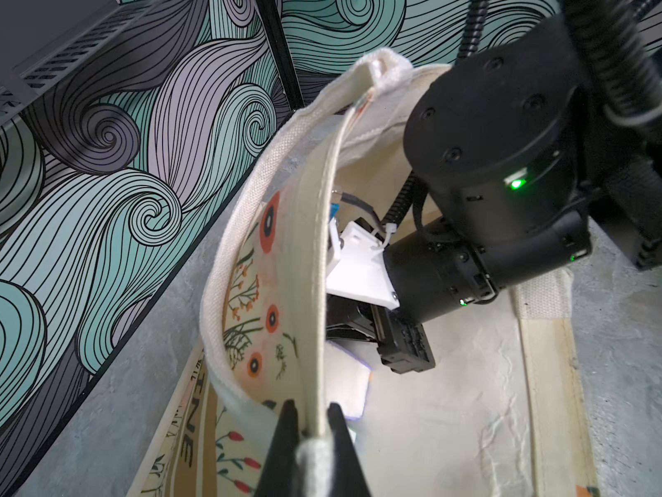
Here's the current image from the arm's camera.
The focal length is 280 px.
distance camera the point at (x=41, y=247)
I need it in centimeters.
It's 37.8 cm away.

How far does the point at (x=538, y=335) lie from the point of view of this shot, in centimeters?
Looks like 27.8 cm.

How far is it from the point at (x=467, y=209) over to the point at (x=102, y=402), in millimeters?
It's about 579 mm.

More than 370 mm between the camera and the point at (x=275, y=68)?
yes

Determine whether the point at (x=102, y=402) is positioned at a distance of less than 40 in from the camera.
yes

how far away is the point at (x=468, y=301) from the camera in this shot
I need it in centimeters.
I'd estimate 18.1 cm.

